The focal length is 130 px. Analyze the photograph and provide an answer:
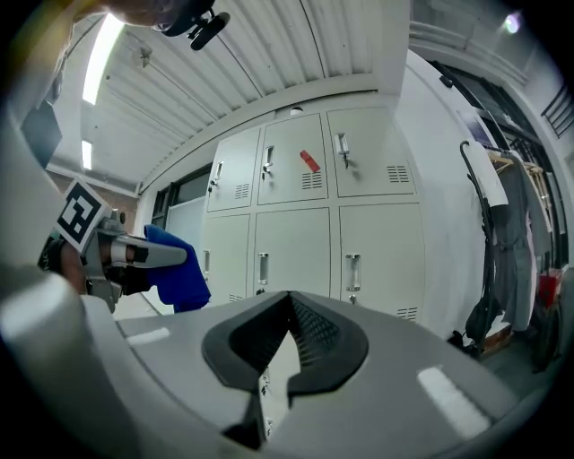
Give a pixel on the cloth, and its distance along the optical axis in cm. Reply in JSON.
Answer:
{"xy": [178, 270], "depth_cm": 16.0}

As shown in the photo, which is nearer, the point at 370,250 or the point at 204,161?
the point at 370,250

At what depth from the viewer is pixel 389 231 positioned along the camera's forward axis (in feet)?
1.111

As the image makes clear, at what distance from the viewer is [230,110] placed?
1.317m

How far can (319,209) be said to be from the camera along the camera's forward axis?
41.7 cm

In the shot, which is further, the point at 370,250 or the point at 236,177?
the point at 236,177

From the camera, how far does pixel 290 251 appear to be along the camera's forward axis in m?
0.425

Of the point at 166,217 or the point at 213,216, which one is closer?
the point at 213,216

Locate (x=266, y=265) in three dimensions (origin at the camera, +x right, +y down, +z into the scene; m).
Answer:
(-0.073, 0.131, 0.440)

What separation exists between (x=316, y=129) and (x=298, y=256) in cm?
49.8

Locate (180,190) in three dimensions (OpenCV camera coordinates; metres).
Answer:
(-2.161, -0.728, 2.250)

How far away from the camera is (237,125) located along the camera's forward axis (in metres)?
1.328

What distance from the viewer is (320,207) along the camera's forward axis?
0.418m

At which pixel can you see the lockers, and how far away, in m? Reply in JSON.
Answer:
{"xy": [309, 207], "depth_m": 0.429}

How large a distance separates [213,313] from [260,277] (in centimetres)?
39.8

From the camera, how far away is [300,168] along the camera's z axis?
46.6cm

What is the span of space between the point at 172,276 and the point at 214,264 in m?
0.398

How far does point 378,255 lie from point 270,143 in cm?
58.7

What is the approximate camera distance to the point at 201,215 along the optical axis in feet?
5.803
